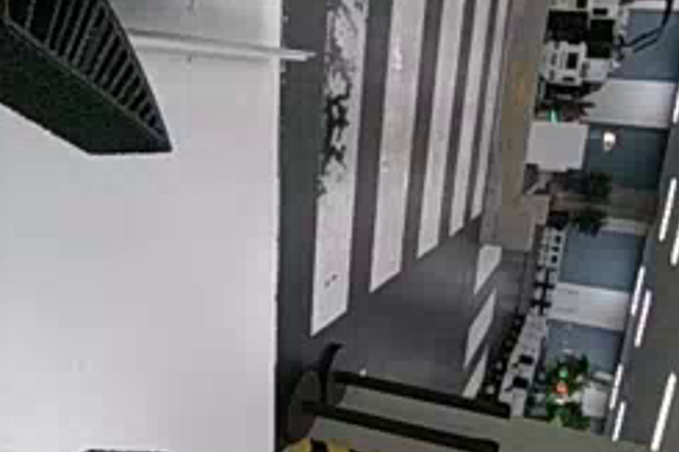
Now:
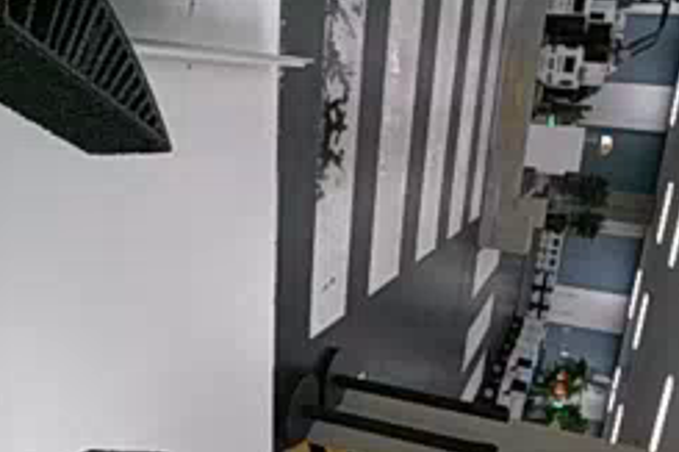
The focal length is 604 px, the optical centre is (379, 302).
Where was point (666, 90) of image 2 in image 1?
[669, 86]
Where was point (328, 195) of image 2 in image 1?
[330, 191]
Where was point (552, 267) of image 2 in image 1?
[554, 264]
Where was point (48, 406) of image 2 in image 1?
[48, 405]
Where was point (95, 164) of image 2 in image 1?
[95, 164]
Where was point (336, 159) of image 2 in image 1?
[338, 155]
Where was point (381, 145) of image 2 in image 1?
[383, 142]
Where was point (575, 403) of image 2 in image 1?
[576, 400]
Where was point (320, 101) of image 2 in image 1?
[321, 97]
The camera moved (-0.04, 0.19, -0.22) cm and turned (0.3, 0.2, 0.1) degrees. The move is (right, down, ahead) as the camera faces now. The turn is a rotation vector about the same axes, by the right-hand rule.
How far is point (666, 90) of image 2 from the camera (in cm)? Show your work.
Same point in image 1: (669, 86)
Lens distortion: small
With the camera's turn undone = (669, 86) rotated by (-0.3, -0.2, -0.1) degrees = (666, 89)
Parallax in y = 89 − 90 = -1 px, too small to triangulate
Depth ≈ 1272.1 cm
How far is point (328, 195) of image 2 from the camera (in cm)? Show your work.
Same point in image 1: (330, 191)
Lens distortion: small
With the camera's turn undone = (330, 191) rotated by (-0.3, -0.2, -0.1) degrees = (328, 194)
Parallax in y = 194 − 195 = -1 px, too small to triangulate
Depth ≈ 259.6 cm
